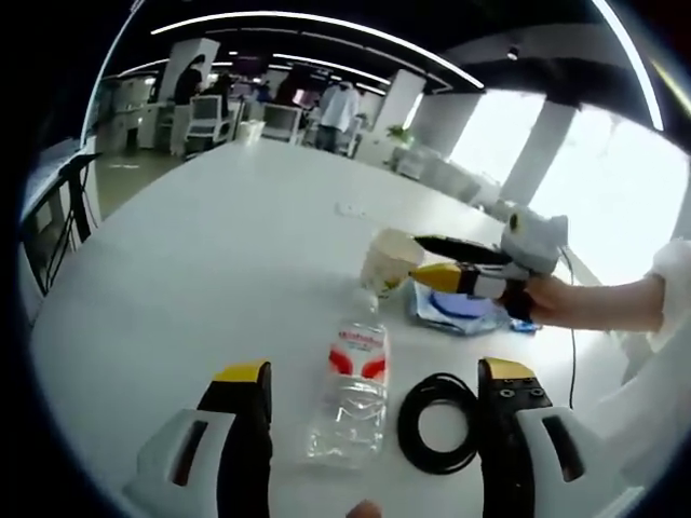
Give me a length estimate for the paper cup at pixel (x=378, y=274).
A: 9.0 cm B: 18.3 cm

A

